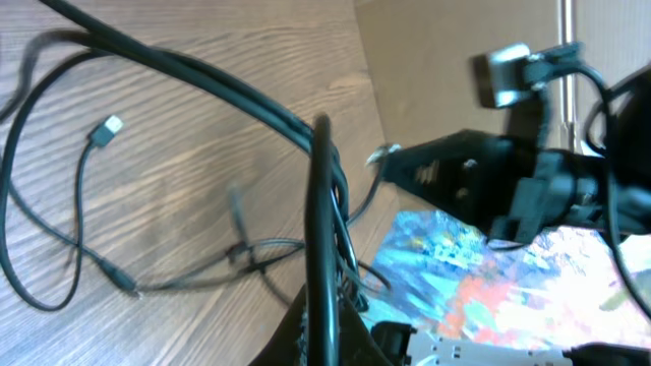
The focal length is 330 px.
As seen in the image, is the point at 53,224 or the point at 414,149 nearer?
the point at 414,149

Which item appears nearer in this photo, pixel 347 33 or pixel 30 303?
pixel 30 303

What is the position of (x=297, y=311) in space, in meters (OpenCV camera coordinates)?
(-0.007, 0.029, 0.074)

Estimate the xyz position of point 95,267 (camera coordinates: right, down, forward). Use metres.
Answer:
(-0.203, 0.074, 0.286)

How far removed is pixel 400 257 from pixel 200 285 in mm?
864

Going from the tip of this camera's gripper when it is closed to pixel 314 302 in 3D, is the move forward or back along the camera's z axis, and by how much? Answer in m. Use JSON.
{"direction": "back", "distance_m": 0.028}

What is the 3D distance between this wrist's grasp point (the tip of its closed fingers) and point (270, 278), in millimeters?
411

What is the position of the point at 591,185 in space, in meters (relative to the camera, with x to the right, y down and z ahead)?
(0.185, 0.001, 0.228)

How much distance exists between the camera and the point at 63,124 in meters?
0.274

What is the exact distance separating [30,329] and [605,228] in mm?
431

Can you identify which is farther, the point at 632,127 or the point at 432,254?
the point at 432,254

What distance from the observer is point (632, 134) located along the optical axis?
0.214m

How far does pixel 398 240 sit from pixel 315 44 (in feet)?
2.312

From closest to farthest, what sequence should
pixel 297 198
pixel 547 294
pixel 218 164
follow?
1. pixel 218 164
2. pixel 297 198
3. pixel 547 294

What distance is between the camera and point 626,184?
22.8 centimetres

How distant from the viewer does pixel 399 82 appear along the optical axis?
0.874 m

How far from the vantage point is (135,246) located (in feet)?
1.047

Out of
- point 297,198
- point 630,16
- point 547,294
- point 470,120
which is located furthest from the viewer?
point 547,294

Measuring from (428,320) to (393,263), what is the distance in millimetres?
261

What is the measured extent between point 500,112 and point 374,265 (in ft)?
2.191

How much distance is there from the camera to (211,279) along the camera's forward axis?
39.2 centimetres

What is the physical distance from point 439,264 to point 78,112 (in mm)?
1041

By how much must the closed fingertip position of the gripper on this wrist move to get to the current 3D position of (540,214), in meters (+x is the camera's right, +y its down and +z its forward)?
(0.137, -0.014, 0.113)

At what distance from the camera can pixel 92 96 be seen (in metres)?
0.295

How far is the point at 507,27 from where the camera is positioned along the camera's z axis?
2.366ft

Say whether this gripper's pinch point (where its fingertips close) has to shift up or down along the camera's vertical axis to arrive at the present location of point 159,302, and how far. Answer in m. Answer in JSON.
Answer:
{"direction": "down", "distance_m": 0.088}

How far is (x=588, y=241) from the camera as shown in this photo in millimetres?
856
